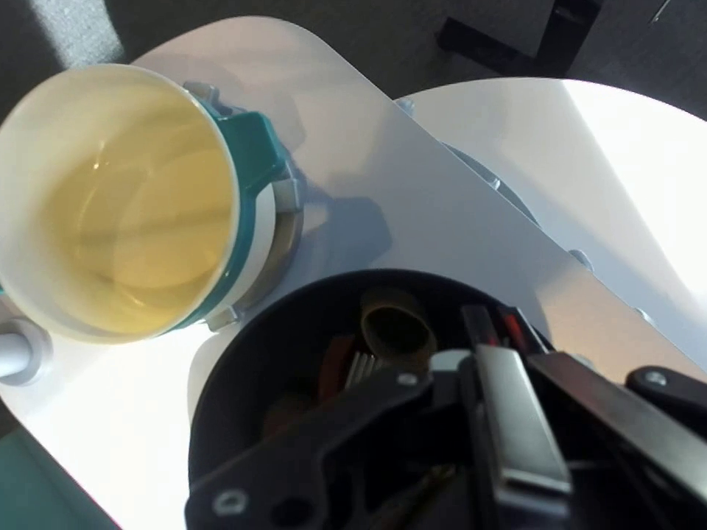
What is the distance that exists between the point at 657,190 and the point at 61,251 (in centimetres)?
68.4

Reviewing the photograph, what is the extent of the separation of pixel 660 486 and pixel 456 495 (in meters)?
0.032

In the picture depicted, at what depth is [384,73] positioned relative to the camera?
4.988ft

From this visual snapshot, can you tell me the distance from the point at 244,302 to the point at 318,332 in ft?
0.239

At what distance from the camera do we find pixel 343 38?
1.546 metres

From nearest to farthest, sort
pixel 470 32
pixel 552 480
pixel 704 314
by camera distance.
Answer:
pixel 552 480 → pixel 704 314 → pixel 470 32

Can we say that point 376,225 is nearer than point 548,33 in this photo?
Yes

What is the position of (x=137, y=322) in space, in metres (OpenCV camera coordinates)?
(-0.105, 0.028, 0.273)

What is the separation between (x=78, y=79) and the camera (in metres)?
0.253

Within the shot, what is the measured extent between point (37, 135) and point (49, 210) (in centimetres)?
4.2

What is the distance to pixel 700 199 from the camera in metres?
0.675

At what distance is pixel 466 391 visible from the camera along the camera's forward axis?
11.9 centimetres

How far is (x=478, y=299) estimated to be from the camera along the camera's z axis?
217 mm

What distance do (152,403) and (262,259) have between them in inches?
5.09

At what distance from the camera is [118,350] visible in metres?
0.340

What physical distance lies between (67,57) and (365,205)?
1.768m

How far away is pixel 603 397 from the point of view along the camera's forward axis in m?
0.104

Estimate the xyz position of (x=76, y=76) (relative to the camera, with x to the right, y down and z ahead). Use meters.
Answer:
(-0.122, -0.084, 0.251)

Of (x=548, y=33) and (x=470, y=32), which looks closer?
(x=548, y=33)

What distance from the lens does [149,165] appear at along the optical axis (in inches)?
12.06

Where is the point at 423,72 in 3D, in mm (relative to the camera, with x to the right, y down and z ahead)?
(195, -537, 1497)

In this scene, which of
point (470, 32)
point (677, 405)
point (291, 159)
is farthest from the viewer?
point (470, 32)
